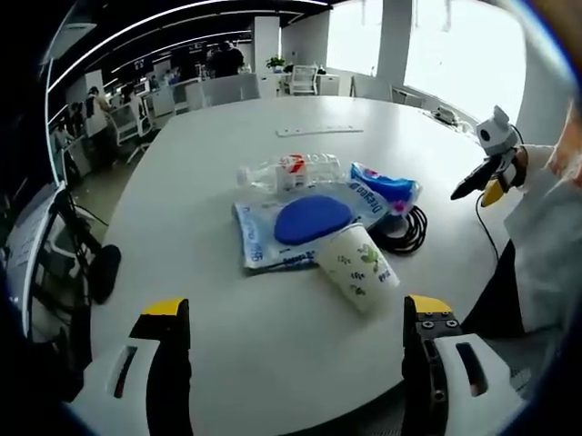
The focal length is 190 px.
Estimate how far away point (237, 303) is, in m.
0.195
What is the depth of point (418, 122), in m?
0.841
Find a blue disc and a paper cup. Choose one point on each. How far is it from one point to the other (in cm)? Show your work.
Blue disc: at (312, 217), depth: about 26.7 cm
Paper cup: at (348, 254), depth: about 18.0 cm
Gap in the image plane: about 4.6 cm
Depth gap = 26.7 - 18.0 = 8.7 cm
Distance = sqrt(gap in the image plane^2 + depth gap^2) = sqrt(4.6^2 + 8.7^2) = 9.8 cm
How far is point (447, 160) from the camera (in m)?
0.513
